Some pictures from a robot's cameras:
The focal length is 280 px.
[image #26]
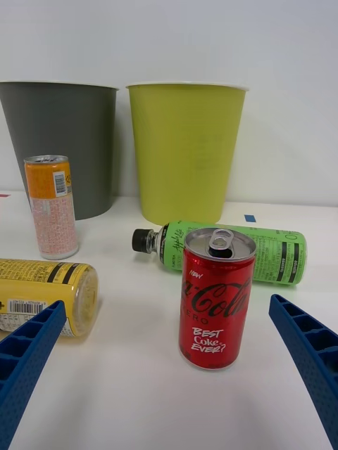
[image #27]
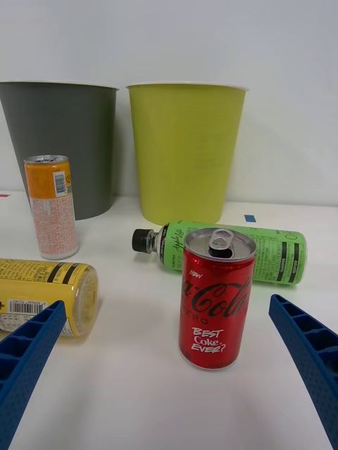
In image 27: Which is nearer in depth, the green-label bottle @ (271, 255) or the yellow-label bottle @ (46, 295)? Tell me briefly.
I'd say the yellow-label bottle.

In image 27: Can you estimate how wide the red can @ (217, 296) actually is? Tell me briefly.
It's about 5.1 cm across.

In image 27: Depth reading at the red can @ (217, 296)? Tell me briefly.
Its depth is about 18.9 cm.

